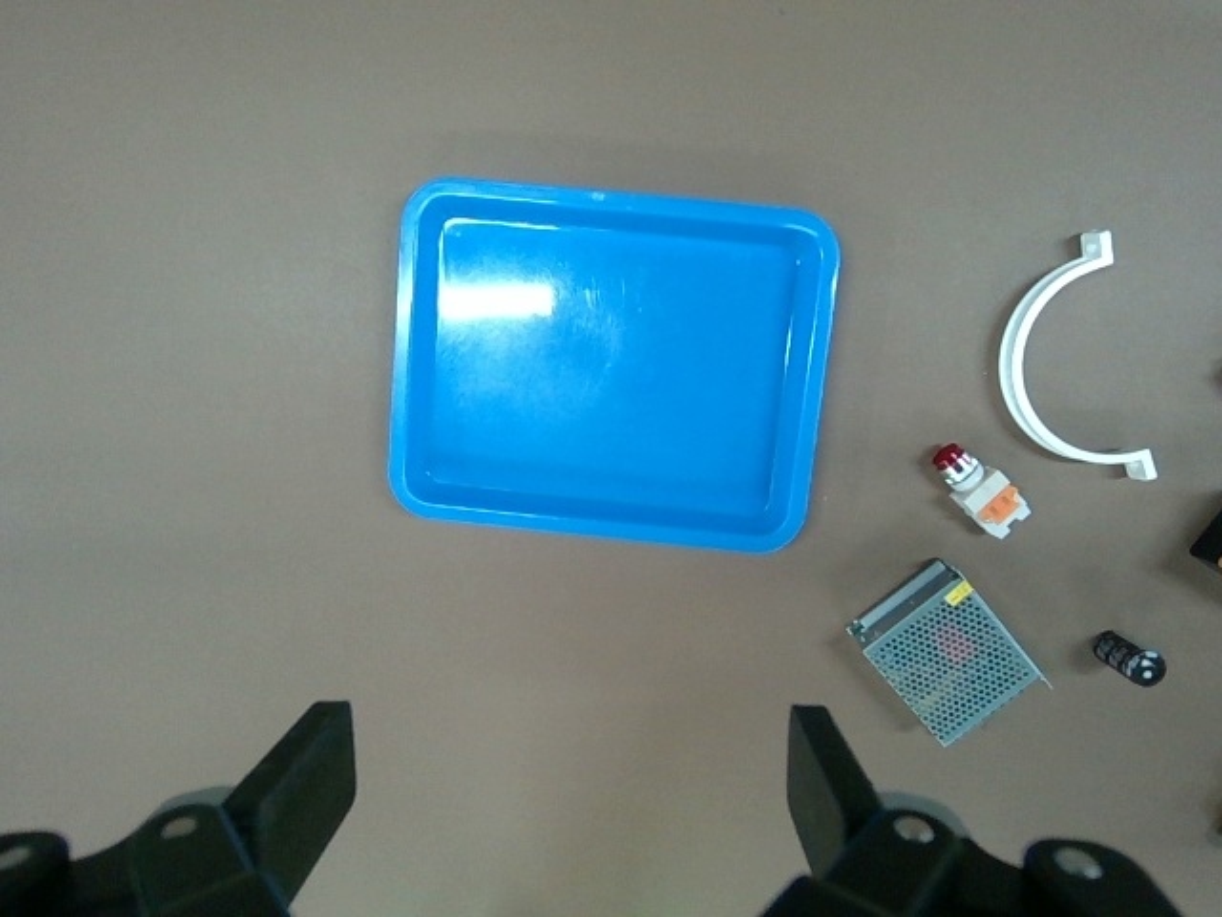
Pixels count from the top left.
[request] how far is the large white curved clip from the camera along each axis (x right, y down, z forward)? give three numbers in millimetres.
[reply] (361, -168, 551)
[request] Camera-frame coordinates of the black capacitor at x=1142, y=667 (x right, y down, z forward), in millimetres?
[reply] (405, 155, 565)
